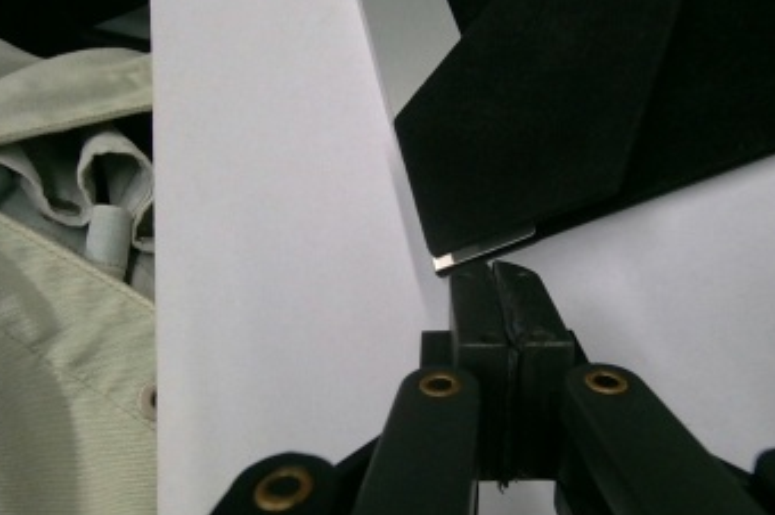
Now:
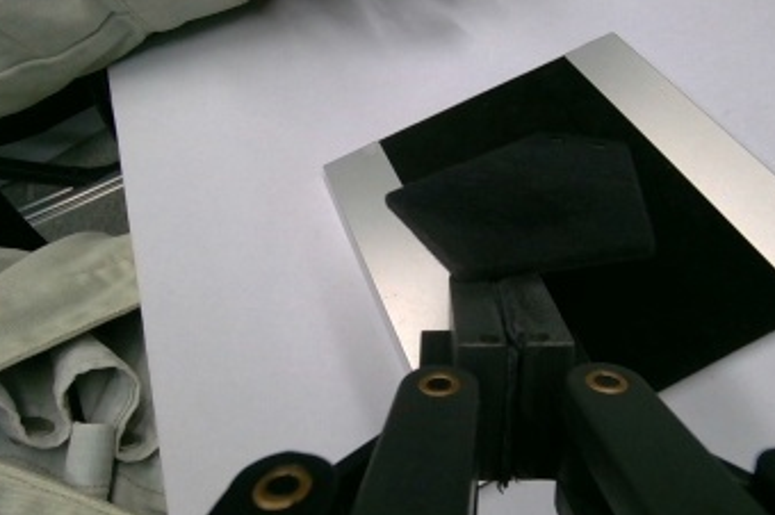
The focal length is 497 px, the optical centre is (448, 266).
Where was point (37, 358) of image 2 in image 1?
[65, 142]
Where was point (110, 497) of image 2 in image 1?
[128, 280]
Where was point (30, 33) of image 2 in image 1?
out of view
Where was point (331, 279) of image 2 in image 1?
[335, 55]
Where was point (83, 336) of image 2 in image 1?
[105, 125]
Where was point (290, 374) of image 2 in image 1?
[279, 149]
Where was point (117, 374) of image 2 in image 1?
[139, 169]
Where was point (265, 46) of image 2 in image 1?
out of view
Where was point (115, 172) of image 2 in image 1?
hidden
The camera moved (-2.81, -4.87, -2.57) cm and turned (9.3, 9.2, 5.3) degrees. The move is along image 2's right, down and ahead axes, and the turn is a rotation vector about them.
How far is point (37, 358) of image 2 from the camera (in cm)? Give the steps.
Same point in image 1: (65, 142)
Lens distortion: small
With the camera's turn undone = (65, 142) rotated by (-9.3, -9.2, -5.3) degrees = (-78, 257)
Shift in x = -78 − 37 = -115 px
Pixels from centre = -78 − 448 = -526 px
Depth = (focal length × move right − pixels from centre × move ahead) / shift = (497 × (-2.81) − (-526) × (-2.57)) / (-115) = (-1396.57 − 1351.82) / (-115) = -2748.39 / (-115) = 23.9 cm
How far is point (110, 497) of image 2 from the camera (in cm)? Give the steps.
Same point in image 1: (128, 280)
Lens distortion: small
With the camera's turn undone = (128, 280) rotated by (-9.3, -9.2, -5.3) degrees = (-2, 408)
Shift in x = -2 − 110 = -112 px
Pixels from centre = -2 − 448 = -450 px
Depth = (focal length × move right − pixels from centre × move ahead) / shift = (497 × (-2.81) − (-450) × (-2.57)) / (-112) = (-1396.57 − 1156.5) / (-112) = -2553.07 / (-112) = 22.8 cm
